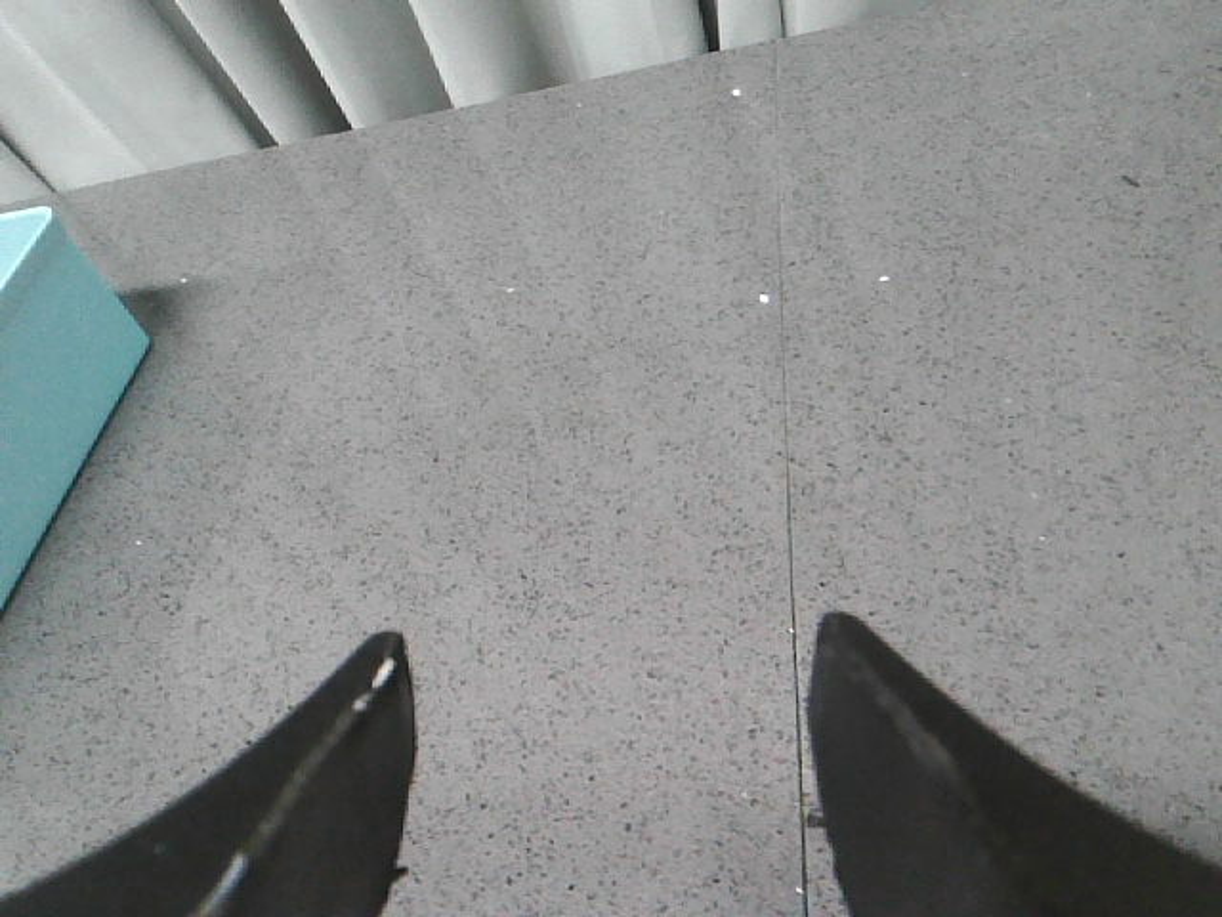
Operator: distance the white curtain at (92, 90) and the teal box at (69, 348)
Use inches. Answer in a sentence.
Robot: A string stretched from the white curtain at (92, 90) to the teal box at (69, 348) would measure 10.3 in.
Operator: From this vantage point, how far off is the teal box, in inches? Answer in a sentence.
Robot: The camera sees the teal box at a depth of 21.2 in.
